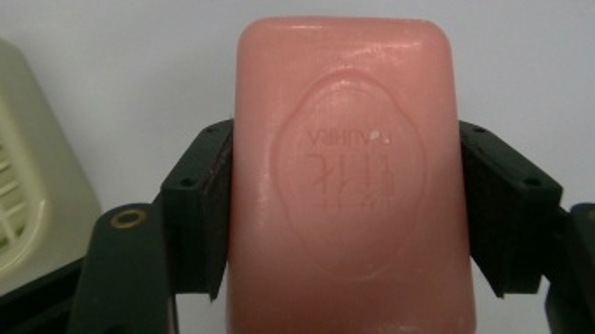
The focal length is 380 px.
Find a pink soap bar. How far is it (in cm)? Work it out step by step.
Location: (350, 251)
Edges: (233, 175), (461, 175)
Apparent size = 461 - 233 = 228 px
True size ≈ 4.9 cm
Distance from the camera = focal length * true size / apparent size = 380 * 4.9 / 228 = 8.2 cm
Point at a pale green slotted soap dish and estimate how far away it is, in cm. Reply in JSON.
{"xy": [14, 204], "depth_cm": 14.2}
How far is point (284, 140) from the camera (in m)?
0.080
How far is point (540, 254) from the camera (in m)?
0.070
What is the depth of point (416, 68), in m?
0.083
